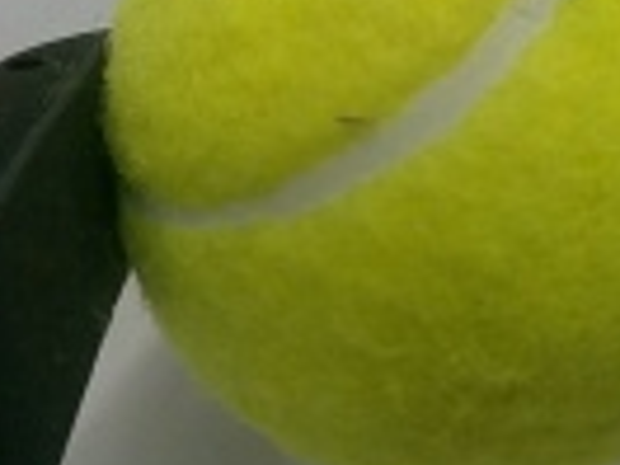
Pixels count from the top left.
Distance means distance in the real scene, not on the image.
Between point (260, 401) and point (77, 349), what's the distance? 18 mm
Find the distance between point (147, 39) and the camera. 93 mm
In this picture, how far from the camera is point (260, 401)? 93 mm
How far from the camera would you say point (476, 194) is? 77 mm
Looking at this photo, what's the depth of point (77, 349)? 97 mm
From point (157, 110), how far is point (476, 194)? 31 mm
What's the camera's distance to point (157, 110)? 92 mm
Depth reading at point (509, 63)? 76 mm
